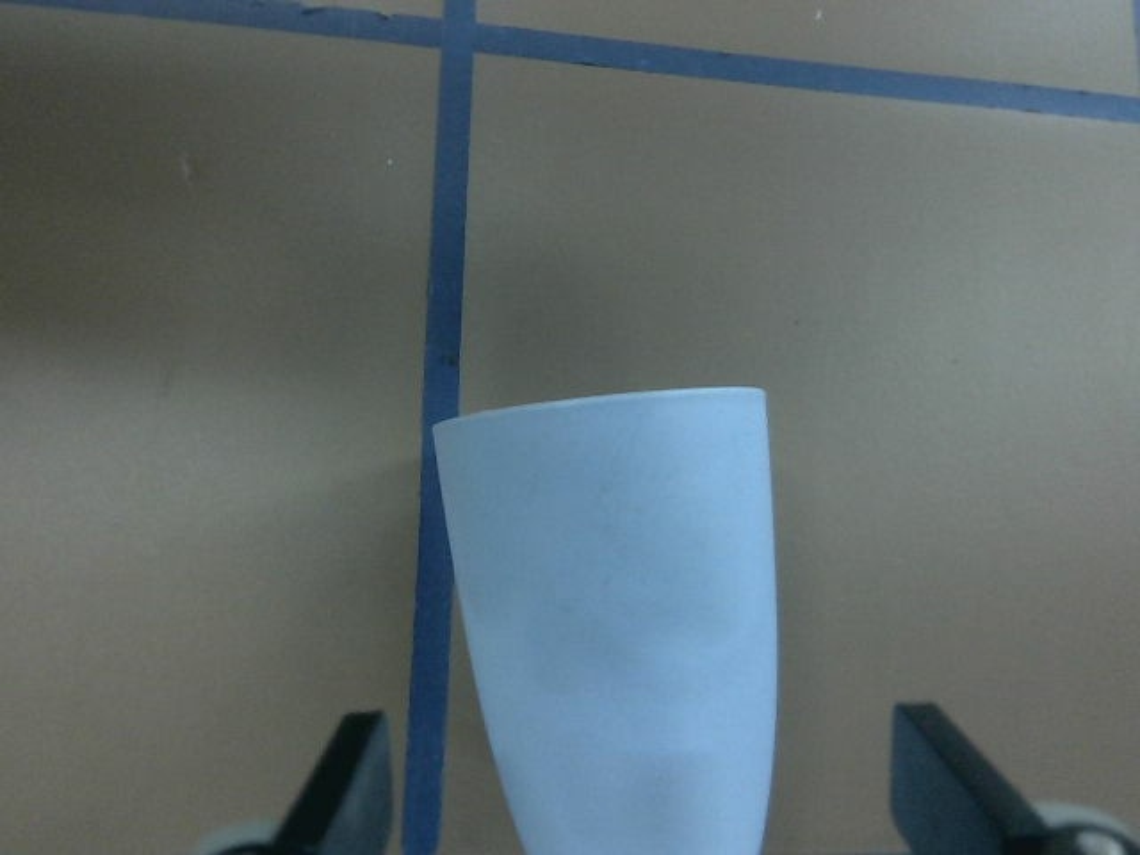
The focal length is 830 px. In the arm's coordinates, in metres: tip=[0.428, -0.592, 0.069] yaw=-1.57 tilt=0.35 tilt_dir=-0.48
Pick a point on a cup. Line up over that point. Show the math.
Cup: pixel (615, 624)
Where the gripper would land: (624, 721)
Offset right in the picture ≈ -0.002 m
Offset up in the picture ≈ 0.020 m
Picture right, in the arm's axes = (cos(yaw), sin(yaw)) = (cos(-1.57), sin(-1.57)) = (0.001, -1.000)
Picture up, in the arm's axes = (-sin(yaw), cos(yaw)) = (1.000, 0.001)
Move = offset right × picture right + offset up × picture up = -0.002 × (0.001, -1.000) + 0.020 × (1.000, 0.001) = (0.020, 0.002) m
New position = tip + move = (0.428, -0.592) + (0.020, 0.002) = (0.448, -0.590) m
Distance to move = √(0.020² + 0.002²) = 0.02010 m
Lined up before moving (within 0.02 m)? 0.02010 ≥ 0.02, so no
